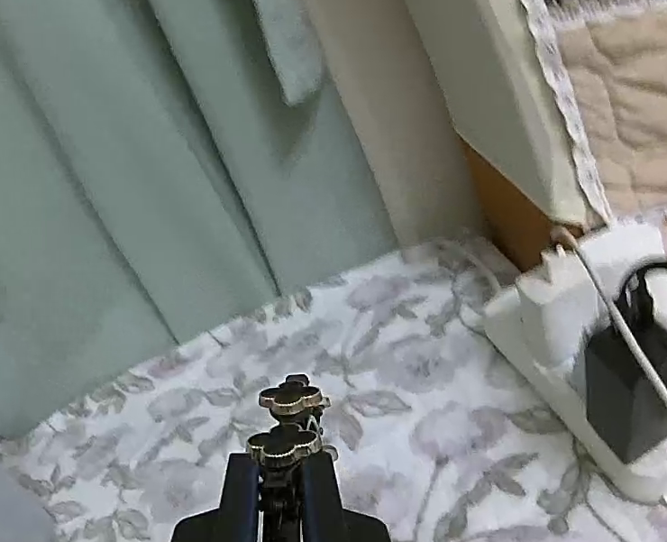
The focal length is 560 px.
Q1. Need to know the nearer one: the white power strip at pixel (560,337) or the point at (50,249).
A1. the white power strip at pixel (560,337)

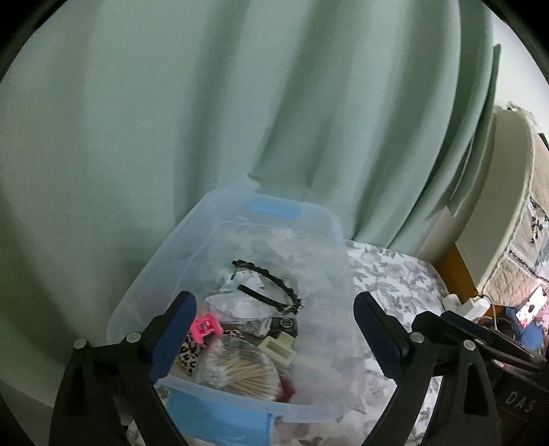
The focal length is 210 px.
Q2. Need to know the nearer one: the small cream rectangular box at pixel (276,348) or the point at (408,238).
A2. the small cream rectangular box at pixel (276,348)

